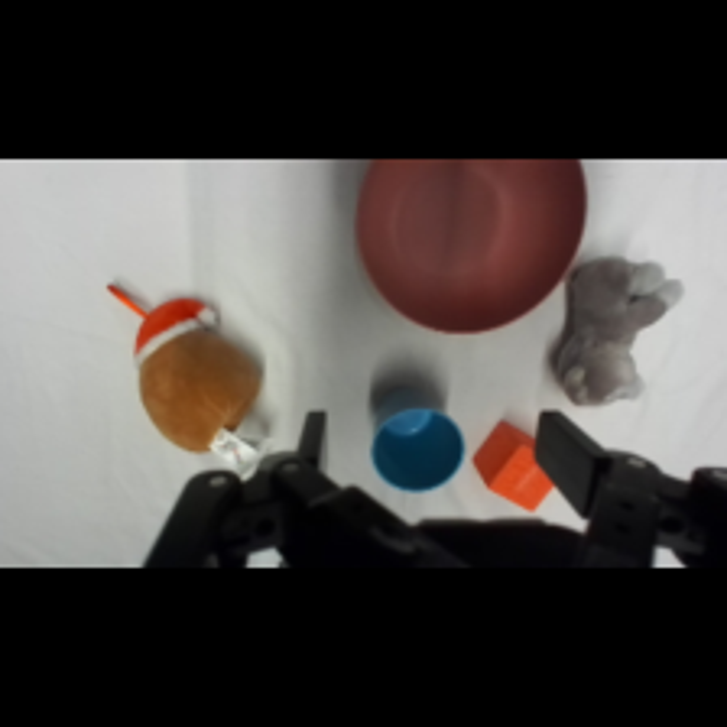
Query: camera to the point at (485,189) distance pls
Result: 34.7 cm
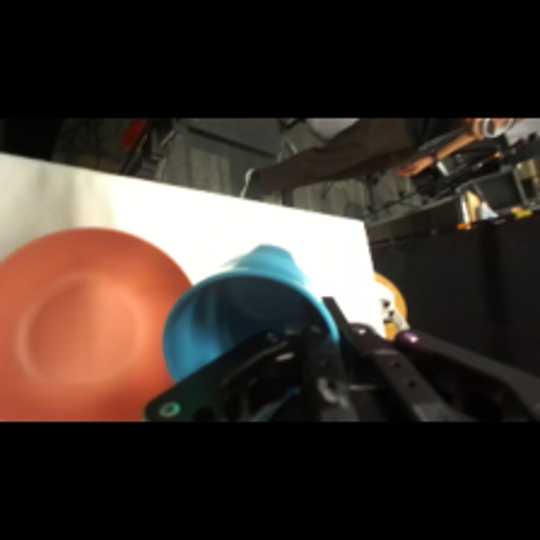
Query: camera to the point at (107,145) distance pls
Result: 114.7 cm
